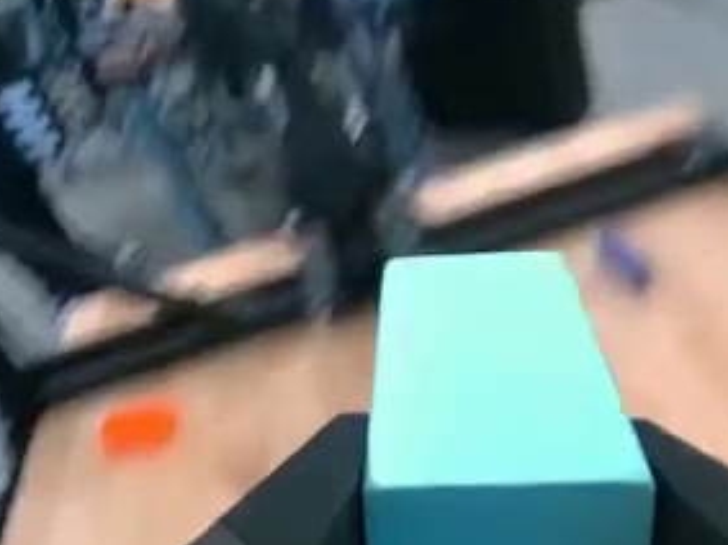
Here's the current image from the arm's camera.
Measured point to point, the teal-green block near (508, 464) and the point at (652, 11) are 3746 mm apart.
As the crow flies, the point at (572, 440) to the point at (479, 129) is 2845 mm.
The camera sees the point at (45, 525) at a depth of 687 mm.
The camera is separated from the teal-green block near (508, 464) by 83 mm.
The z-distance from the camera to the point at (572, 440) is 86 mm.
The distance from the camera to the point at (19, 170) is 2104 mm.
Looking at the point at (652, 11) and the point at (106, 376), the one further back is the point at (652, 11).
